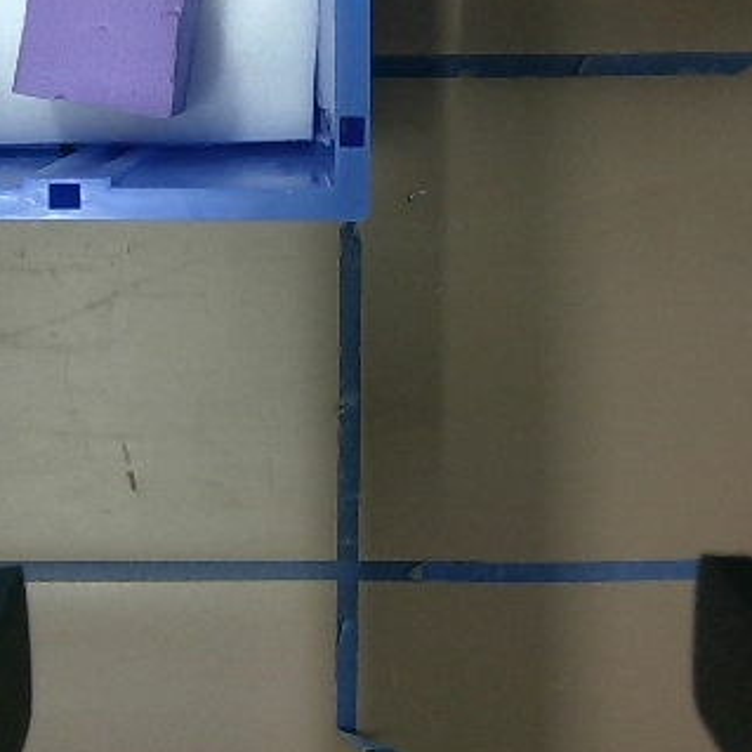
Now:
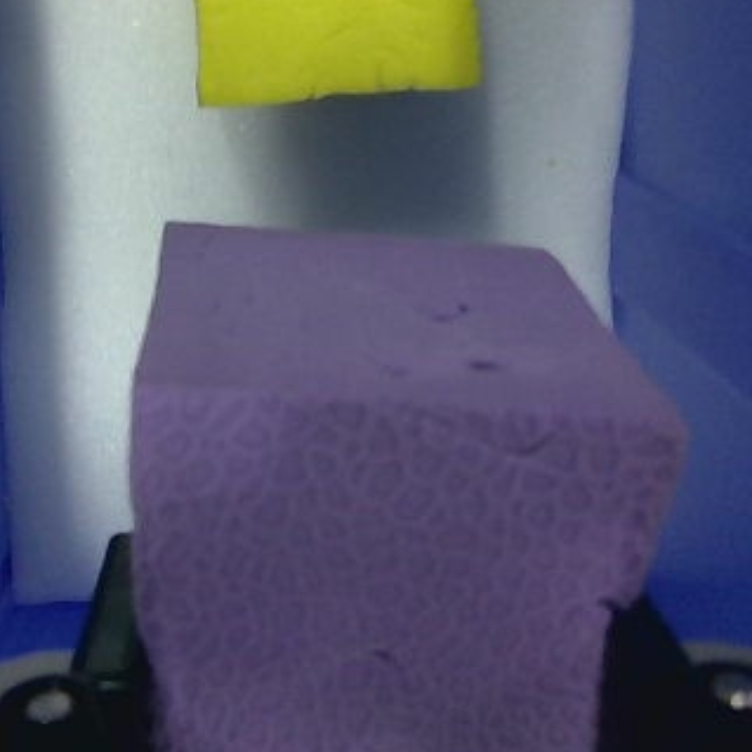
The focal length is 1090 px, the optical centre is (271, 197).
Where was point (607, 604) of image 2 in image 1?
on the gripper
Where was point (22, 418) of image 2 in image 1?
out of view
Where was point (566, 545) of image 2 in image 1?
moved
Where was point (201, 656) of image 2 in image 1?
moved
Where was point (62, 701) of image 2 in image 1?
on the gripper
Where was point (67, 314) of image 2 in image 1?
out of view
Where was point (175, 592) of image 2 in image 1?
on the gripper
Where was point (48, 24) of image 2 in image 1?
out of view
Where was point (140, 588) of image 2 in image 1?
on the gripper
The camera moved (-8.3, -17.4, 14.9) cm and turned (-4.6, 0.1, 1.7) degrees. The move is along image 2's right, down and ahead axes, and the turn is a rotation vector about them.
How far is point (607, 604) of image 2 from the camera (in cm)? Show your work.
Same point in image 1: it moves with the camera, so can't triangulate
Depth: about 11.9 cm
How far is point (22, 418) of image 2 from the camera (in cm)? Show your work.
Same point in image 1: out of view, so can't triangulate
Depth: about 30.8 cm
